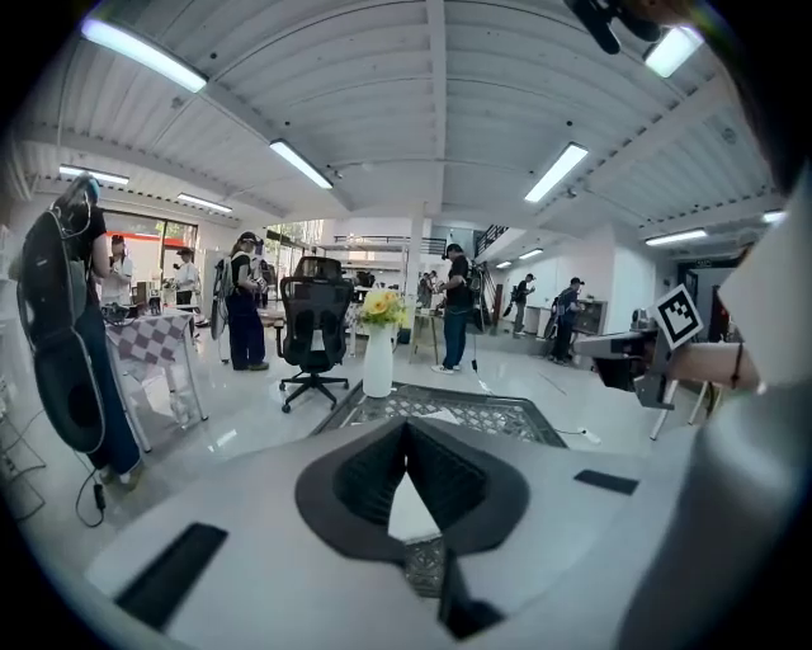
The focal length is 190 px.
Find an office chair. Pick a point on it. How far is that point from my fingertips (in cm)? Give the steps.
Where the fingertips would meet: at (417, 411), depth ≈ 11.0 cm
Office chair: at (314, 325), depth ≈ 131.5 cm
Ahead = object depth − fingertip depth = 131.5 − 11.0 = 120.5 cm
Right of the fingertips ≈ -66.2 cm
Down from the fingertips ≈ -3.8 cm
Total distance = √(ahead² + right² + down²) = √(120.5² + (-66.2)² + (-3.8)²) = 137.5 cm
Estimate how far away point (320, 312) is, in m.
1.343
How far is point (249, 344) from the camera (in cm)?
192.1
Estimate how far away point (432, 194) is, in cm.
312.3
